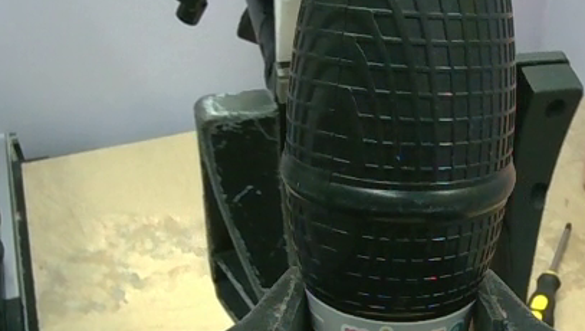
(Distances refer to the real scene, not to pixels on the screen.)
The distance from the point at 472,225 to the point at 493,202 is 0.6 cm.
The distance from the point at 81,202 to the point at 554,281 is 46.1 cm.
The distance from the point at 558,105 to the point at 339,112 is 12.2 cm.
The point at 493,202 is at a depth of 11.0 cm.
From the viewpoint of this photo, the point at 81,202 is 65.9 cm away.
From where the picture was taken, the point at 23,147 is about 76.5 cm away.
